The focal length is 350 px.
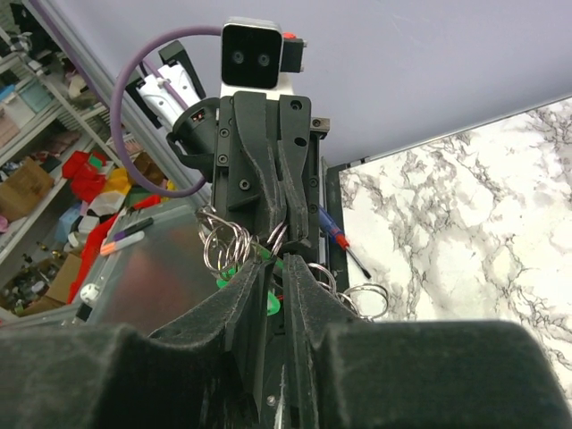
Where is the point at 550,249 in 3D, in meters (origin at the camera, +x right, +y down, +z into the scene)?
(0.310, 0.039, 0.409)

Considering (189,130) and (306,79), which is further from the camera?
(306,79)

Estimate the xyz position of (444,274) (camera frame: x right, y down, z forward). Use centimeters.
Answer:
(19.9, 7.4, 44.5)

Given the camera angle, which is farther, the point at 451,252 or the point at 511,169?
the point at 511,169

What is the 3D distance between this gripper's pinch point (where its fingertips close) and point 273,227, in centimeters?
1.5

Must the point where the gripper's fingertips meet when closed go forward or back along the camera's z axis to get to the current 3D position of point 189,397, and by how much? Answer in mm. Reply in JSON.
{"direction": "back", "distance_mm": 96}

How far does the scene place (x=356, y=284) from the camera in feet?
1.615

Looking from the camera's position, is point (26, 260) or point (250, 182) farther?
point (26, 260)

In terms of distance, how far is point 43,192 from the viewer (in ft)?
6.557

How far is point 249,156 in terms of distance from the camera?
0.188 metres

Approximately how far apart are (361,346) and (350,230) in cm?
54.6

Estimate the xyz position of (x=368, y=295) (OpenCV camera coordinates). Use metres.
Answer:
(0.108, 0.105, 0.472)

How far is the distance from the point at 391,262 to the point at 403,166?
0.680ft

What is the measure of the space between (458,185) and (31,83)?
102.23 inches

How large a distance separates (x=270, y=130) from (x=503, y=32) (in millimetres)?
557

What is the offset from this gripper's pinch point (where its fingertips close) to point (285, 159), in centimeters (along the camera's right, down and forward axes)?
(0.4, -5.0, 4.0)

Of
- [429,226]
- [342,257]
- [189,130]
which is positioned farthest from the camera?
[342,257]

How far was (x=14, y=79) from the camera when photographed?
84.05 inches

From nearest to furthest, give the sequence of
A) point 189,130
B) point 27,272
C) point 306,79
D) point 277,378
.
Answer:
1. point 189,130
2. point 277,378
3. point 306,79
4. point 27,272

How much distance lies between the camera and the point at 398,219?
1.777ft

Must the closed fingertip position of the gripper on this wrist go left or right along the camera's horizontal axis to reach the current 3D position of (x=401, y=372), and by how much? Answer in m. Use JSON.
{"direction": "right", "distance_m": 0.016}

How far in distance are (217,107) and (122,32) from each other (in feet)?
1.331

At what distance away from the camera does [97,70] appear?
23.70 inches

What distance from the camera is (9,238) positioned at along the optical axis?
1782 mm

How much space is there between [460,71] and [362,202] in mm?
287

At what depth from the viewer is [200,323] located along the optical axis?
0.076 metres

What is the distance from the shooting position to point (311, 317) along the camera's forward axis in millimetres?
80
